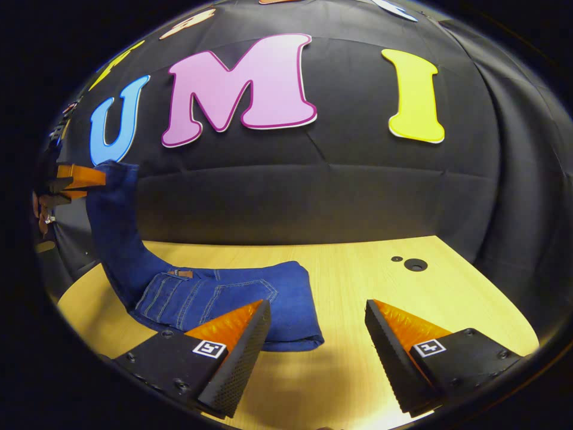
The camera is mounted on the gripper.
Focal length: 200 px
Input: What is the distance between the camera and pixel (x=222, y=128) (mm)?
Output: ~362 mm
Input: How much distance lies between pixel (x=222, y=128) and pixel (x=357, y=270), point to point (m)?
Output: ~0.448 m
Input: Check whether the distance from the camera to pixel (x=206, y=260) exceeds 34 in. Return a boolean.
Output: false
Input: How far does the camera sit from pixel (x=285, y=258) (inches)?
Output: ~17.6 in
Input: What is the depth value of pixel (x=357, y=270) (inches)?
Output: ~14.3 in
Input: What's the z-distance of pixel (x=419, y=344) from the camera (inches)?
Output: ~2.1 in
